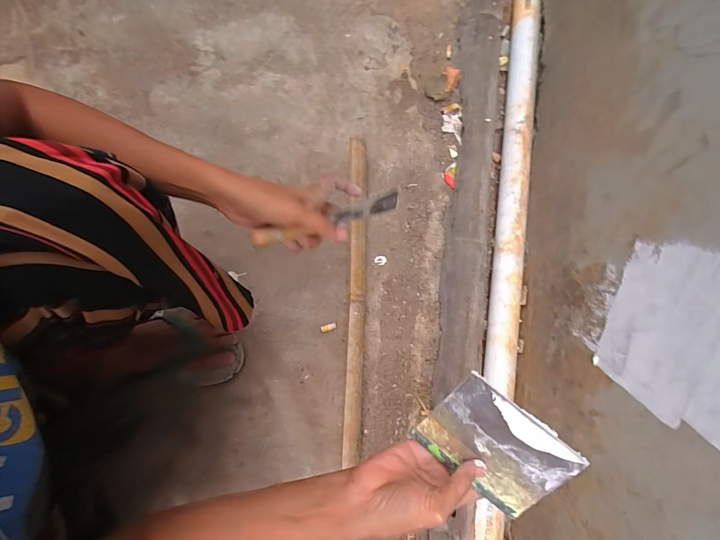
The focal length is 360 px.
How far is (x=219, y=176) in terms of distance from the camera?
0.34m

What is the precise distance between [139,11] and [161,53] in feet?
0.39

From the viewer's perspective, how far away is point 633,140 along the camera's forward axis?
420 mm

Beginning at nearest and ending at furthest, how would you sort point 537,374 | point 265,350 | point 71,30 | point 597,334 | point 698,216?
point 698,216
point 597,334
point 537,374
point 265,350
point 71,30

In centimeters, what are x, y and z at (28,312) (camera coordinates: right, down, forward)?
(-20.6, 2.7, 22.4)

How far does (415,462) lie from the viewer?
332 mm

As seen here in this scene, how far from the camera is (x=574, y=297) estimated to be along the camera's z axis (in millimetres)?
465

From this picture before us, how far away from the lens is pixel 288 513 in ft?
1.01

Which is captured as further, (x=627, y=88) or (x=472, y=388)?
(x=627, y=88)

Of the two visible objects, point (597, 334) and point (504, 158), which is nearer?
point (597, 334)

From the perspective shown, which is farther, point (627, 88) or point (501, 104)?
point (501, 104)

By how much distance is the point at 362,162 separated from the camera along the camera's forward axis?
0.63 metres

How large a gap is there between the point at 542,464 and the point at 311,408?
1.205 ft

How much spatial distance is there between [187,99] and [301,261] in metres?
0.38

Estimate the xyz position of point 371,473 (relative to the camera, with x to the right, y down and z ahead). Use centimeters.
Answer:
(1.0, 17.3, 30.5)

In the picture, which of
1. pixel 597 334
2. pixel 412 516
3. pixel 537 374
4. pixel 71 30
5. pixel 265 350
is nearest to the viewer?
pixel 412 516

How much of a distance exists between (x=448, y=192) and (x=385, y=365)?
1.084ft

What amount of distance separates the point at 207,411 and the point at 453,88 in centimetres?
71.9

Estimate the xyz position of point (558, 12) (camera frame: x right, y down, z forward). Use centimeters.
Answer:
(35.8, -46.5, 64.9)

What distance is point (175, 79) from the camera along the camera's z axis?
0.68m

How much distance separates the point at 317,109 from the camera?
0.68 m

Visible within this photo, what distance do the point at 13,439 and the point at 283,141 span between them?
566 mm

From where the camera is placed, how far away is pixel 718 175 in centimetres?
30.8
